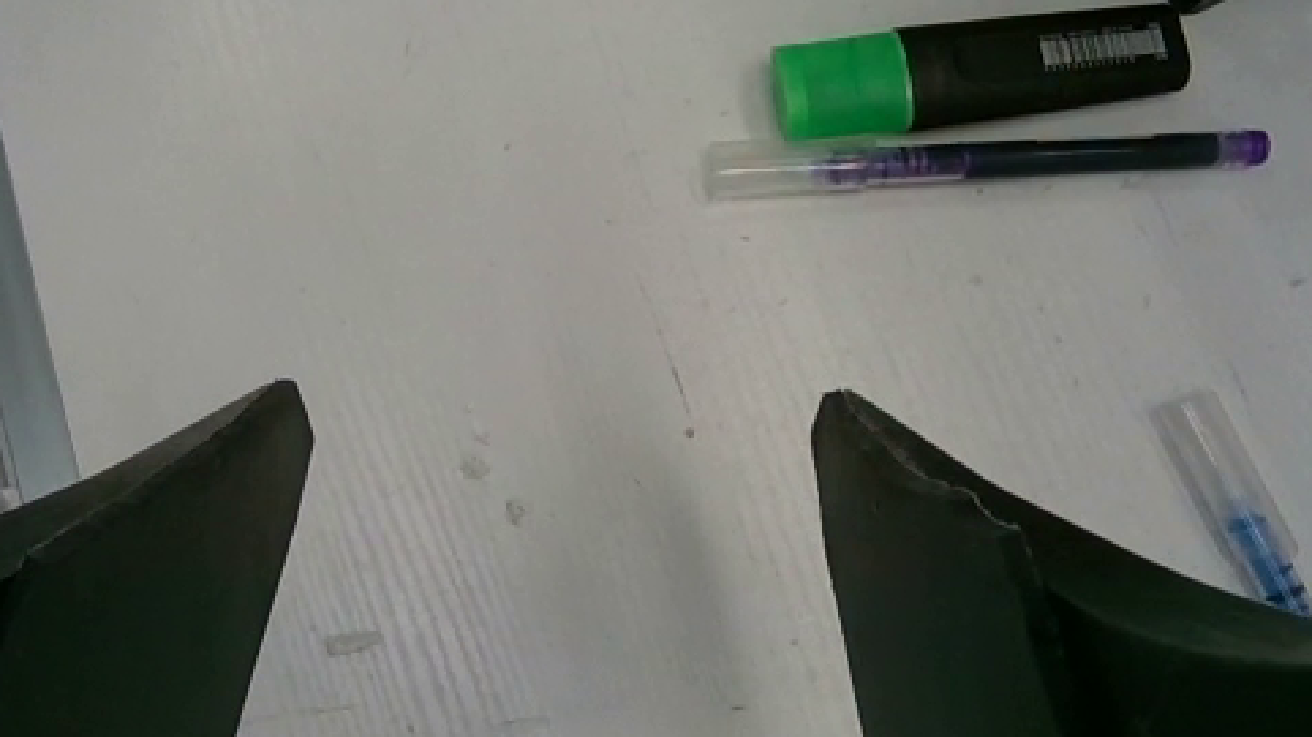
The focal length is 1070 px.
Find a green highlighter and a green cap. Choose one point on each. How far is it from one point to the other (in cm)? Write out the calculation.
Green highlighter: at (967, 72), depth ~ 26.9 cm
Green cap: at (847, 85), depth ~ 26.9 cm
Offset across the image ~ 3.1 cm
Depth offset = 26.9 - 26.9 = 0.0 cm
Total distance = sqrt(offset across the image**2 + depth offset**2) = sqrt(3.1**2 + 0.0**2) = 3.1 cm
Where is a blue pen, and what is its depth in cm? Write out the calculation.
Location: (1204, 444)
Opposite edges: (1213, 525), (1270, 493)
Size in the image = sqrt((1270 - 1213)**2 + (525 - 493)**2) = 65 px
Real size ~ 1.6 cm
Depth = focal length * real size / size in the image = 1070 * 1.6 / 65 = 26.3 cm
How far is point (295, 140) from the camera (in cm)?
29.1
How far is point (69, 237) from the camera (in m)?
0.289
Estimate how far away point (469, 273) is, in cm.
28.1
